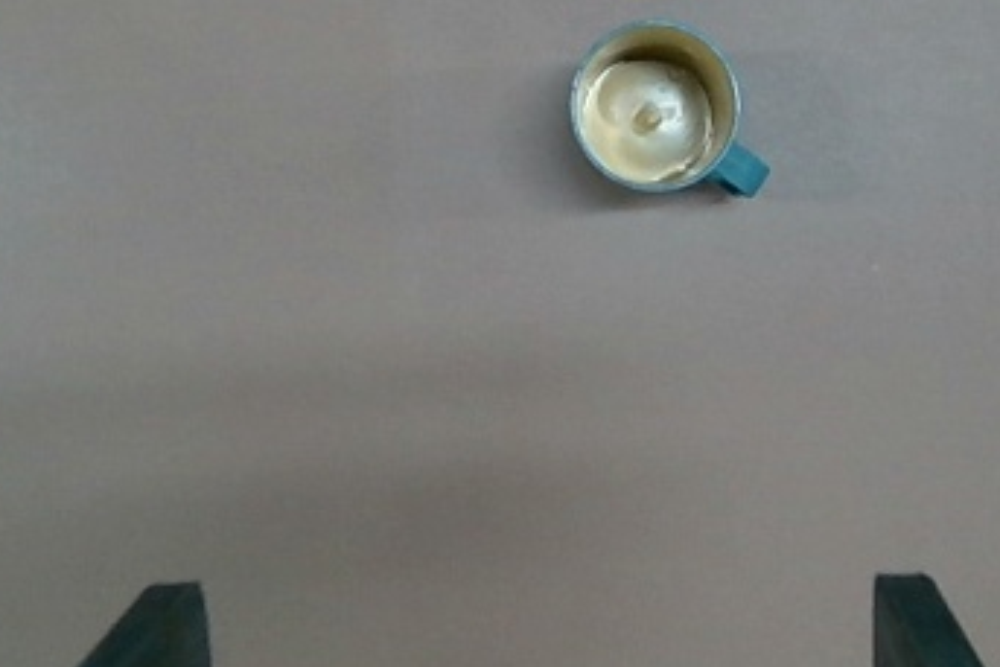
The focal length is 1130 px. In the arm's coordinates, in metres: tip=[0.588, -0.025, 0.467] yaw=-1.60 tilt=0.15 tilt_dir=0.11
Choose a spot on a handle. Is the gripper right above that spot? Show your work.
Handle: pixel (741, 170)
Where the gripper would land: (609, 323)
Error right in the picture ≈ 0.072 m
Error up in the picture ≈ 0.083 m
Picture right, in the arm's axes = (cos(yaw), sin(yaw)) = (cos(-1.60), sin(-1.60)) = (-0.029, -1.000)
Picture up, in the arm's axes = (-sin(yaw), cos(yaw)) = (1.000, -0.029)
Move = error right × picture right + error up × picture up = 0.072 × (-0.029, -1.000) + 0.083 × (1.000, -0.029) = (0.081, -0.074) m
Target = tip + move = (0.588, -0.025) + (0.081, -0.074) = (0.669, -0.099) m
Distance to move = √(0.081² + (-0.074)²) = 0.110 m
Lined up (within 0.02 m)? 0.110 ≥ 0.02, so no
